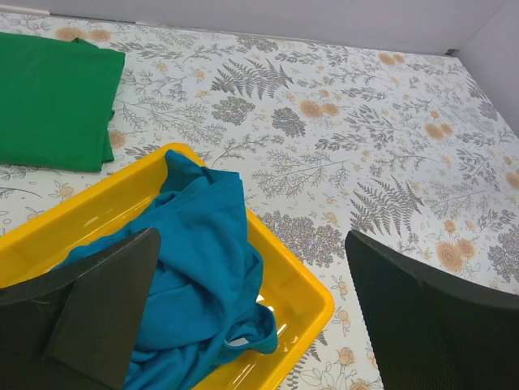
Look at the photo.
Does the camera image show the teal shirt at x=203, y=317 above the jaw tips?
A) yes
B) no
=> B
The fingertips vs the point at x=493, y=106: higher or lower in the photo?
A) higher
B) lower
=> B
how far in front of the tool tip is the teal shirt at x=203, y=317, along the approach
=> 1.4 cm
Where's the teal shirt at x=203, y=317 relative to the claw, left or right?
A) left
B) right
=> A
